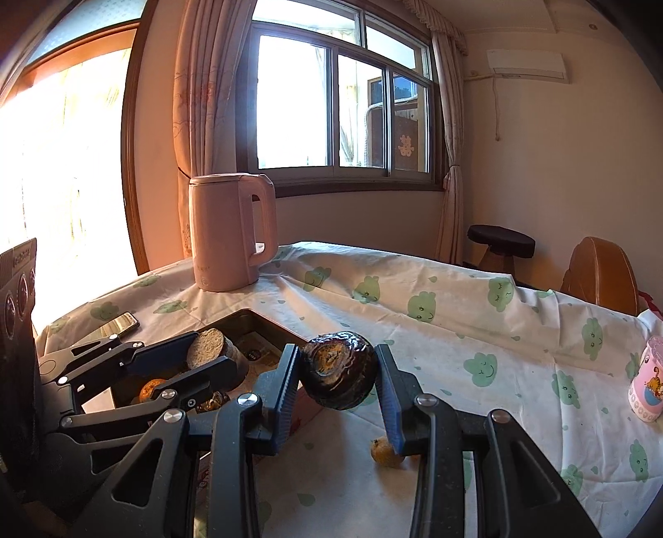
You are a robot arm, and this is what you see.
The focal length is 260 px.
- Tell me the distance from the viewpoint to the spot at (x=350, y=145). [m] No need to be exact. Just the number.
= 1.48
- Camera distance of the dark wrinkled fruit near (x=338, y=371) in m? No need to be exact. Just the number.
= 0.10
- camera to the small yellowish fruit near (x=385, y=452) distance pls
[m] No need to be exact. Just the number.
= 0.15
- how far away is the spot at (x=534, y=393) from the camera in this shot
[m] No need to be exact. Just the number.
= 0.20
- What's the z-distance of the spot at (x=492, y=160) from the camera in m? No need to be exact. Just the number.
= 1.82
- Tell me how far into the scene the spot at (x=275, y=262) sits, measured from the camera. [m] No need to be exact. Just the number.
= 0.51
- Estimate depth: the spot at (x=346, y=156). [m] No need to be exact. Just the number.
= 1.49
